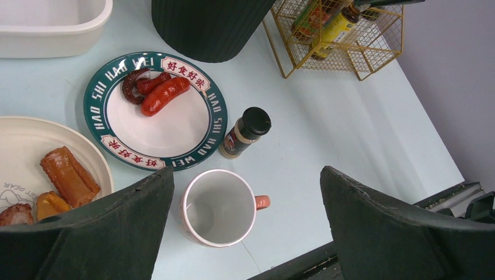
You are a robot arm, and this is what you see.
Ignoring left and right, is the mug up or down from the white plate at (31, 136) in the picture?
Answer: Down
which way from the mug are the jaws in the image, right or left?
Answer: Right
Relative to the photo, should the green-rimmed plate at (172, 139) be pushed down or up so it arrives at the mug?
Answer: Down
Which direction, right or left, would a robot push the white plate at (31, 136) to get it to the green-rimmed plate at (172, 139)?
Answer: Right
